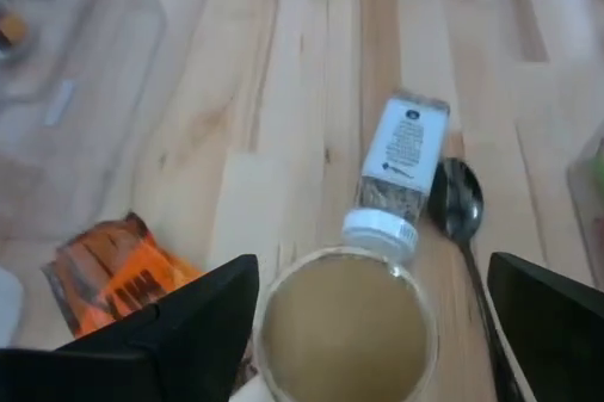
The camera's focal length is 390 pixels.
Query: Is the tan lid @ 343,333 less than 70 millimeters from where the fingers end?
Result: Yes
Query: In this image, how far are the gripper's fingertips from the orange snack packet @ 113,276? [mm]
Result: The gap is 174 millimeters.
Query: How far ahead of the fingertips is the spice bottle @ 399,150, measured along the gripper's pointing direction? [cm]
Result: It's 13.7 centimeters.
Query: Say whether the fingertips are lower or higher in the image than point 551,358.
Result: In the image, the fingertips appear higher than point 551,358.
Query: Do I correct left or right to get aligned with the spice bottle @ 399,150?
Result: Going by the photo, right.
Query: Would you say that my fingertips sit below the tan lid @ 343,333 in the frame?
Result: No.
